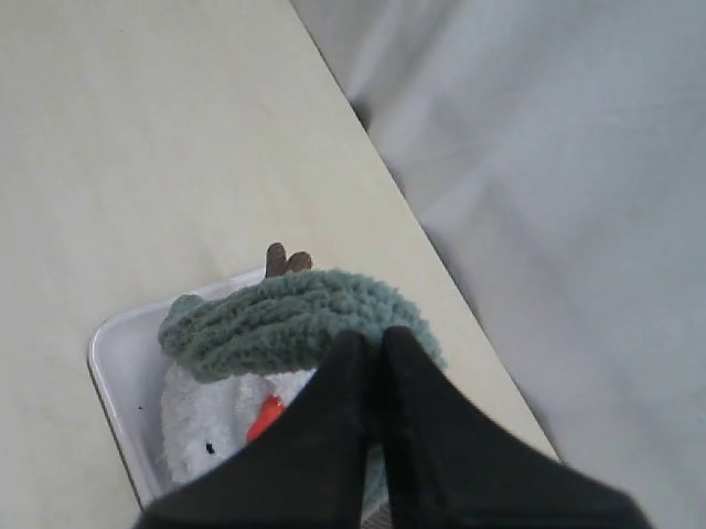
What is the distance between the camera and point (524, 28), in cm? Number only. 47.9
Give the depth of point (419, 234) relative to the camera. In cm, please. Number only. 63.5
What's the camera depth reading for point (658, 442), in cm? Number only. 49.3
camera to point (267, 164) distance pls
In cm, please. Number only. 57.6
